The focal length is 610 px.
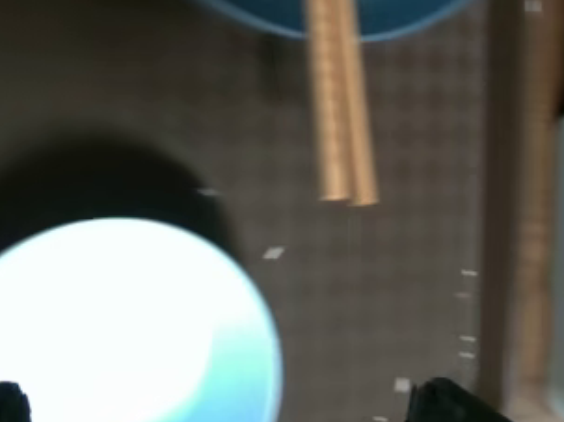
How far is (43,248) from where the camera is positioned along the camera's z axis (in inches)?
7.28

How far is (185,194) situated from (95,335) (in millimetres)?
67

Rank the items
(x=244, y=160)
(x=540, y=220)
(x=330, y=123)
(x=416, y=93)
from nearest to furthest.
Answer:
1. (x=330, y=123)
2. (x=244, y=160)
3. (x=416, y=93)
4. (x=540, y=220)

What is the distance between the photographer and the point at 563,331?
1.132 ft

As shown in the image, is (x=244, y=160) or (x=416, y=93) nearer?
(x=244, y=160)

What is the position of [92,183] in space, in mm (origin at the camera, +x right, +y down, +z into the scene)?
(-74, -11, 230)

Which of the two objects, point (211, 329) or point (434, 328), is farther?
point (434, 328)

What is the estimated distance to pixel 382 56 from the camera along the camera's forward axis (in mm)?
285

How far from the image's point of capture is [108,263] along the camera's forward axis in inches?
9.09

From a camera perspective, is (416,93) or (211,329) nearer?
(211,329)

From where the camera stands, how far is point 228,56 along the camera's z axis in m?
0.250

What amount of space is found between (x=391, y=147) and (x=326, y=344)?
97 millimetres

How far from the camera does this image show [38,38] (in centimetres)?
21.6

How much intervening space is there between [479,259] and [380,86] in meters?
0.105

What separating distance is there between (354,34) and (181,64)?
0.072 m

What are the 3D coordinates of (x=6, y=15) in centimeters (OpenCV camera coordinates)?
(-10.1, -7.2, 21.0)

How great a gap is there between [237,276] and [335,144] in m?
0.056

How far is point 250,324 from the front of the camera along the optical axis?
221 mm

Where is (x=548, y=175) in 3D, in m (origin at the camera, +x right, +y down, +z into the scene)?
(0.142, -0.019, 0.341)

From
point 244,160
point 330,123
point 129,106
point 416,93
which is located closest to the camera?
point 330,123

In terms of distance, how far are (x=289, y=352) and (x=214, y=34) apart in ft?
0.470

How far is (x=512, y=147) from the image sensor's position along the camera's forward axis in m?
0.323

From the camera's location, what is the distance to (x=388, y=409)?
305 millimetres
